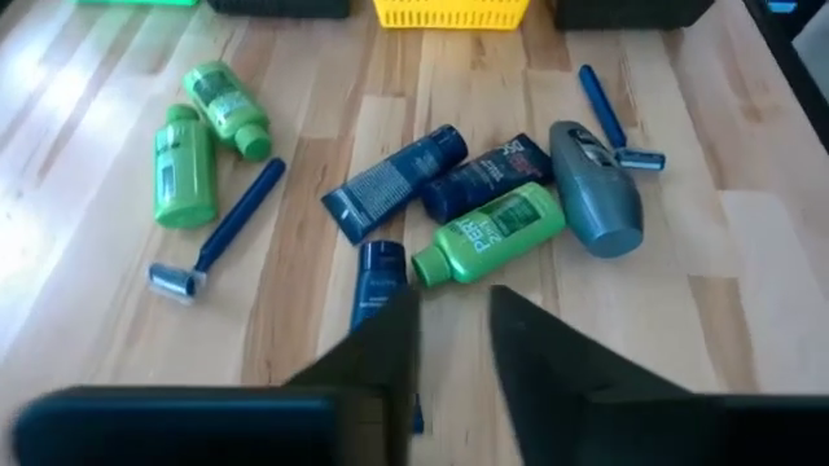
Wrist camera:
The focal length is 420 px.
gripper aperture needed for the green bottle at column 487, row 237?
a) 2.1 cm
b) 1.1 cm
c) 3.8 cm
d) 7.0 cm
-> c
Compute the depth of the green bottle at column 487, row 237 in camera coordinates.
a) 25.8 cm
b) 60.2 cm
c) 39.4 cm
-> a
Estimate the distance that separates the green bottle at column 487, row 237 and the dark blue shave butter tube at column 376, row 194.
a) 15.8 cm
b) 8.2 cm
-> b
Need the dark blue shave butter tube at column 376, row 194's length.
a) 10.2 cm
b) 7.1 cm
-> a
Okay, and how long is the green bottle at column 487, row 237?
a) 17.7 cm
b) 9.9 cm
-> b
